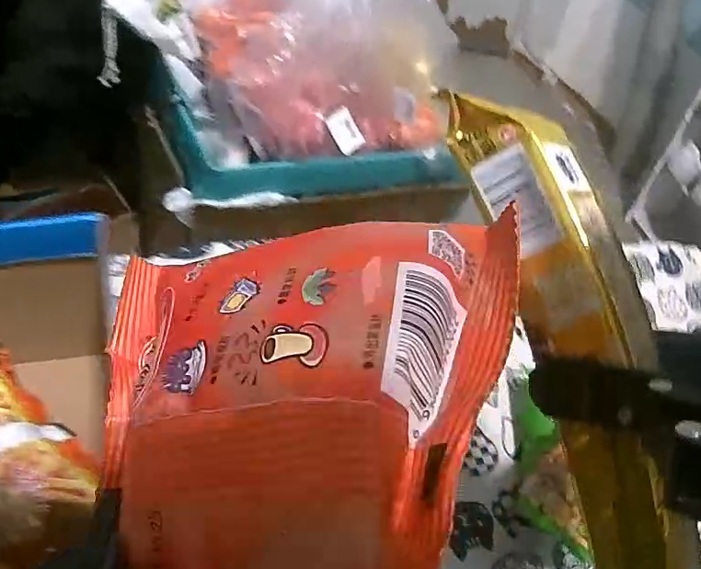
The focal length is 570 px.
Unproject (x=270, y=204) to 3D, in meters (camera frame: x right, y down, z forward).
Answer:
(-0.074, -0.076, 0.531)

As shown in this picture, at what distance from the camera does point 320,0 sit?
0.462 metres

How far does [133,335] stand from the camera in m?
0.128

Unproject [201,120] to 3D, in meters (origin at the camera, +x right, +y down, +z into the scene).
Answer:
(-0.142, -0.166, 0.534)

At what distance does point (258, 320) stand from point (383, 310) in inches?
0.97

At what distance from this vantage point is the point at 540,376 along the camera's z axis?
0.560ft

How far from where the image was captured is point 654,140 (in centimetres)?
140.4

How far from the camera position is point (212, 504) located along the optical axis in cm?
8.3

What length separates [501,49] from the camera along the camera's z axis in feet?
6.211

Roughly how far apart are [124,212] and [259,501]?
67.8cm

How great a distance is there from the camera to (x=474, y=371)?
100 millimetres

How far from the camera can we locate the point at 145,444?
0.092 meters

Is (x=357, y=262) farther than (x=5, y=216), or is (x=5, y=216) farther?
(x=5, y=216)

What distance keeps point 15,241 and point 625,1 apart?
1.835m

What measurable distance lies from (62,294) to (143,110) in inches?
15.12

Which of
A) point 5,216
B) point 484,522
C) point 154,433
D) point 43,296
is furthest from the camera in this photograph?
point 5,216

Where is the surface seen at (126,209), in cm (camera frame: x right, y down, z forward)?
(-28.7, -10.4, 69.2)

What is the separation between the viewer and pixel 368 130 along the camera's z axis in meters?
0.551

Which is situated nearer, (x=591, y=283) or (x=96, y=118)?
(x=591, y=283)

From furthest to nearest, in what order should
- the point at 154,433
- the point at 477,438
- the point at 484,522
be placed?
the point at 477,438 > the point at 484,522 > the point at 154,433

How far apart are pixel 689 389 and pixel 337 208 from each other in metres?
0.476

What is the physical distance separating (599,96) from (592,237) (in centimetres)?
180.8
